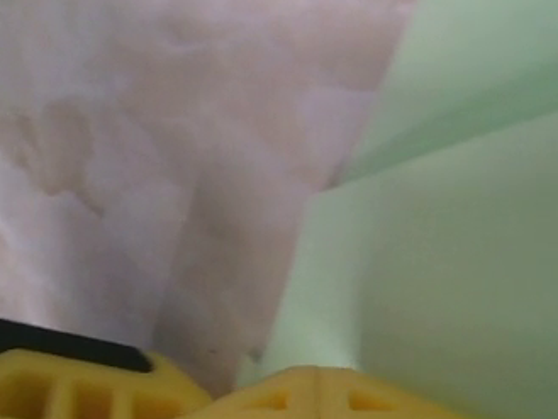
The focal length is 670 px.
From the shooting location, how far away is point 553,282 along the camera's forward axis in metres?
0.080

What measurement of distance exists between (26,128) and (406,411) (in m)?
0.142

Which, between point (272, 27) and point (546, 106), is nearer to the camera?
point (546, 106)

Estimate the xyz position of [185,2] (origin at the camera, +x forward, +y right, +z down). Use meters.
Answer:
(0.124, -0.018, -0.039)

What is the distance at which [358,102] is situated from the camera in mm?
100

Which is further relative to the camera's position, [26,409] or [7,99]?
[7,99]

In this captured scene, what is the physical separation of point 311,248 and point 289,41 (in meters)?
0.035

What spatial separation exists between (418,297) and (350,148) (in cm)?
2.5

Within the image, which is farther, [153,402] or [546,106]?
[153,402]

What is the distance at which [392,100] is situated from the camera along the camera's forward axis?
96 mm

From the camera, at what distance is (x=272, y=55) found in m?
0.111

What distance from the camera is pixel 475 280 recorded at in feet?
0.289

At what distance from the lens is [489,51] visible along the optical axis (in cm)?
8.3

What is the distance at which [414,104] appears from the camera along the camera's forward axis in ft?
0.306

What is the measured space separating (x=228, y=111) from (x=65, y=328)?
99 mm

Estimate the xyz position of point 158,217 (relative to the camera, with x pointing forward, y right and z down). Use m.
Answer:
(0.146, -0.026, 0.002)

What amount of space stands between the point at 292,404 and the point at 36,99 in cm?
12.6

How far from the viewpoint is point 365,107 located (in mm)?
100

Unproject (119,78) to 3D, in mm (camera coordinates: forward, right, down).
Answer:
(146, -35, -29)

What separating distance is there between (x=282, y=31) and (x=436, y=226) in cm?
4.2

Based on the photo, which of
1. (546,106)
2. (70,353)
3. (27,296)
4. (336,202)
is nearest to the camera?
(546,106)

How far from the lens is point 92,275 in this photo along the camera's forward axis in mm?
174

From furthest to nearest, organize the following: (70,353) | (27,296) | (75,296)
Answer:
(27,296), (75,296), (70,353)
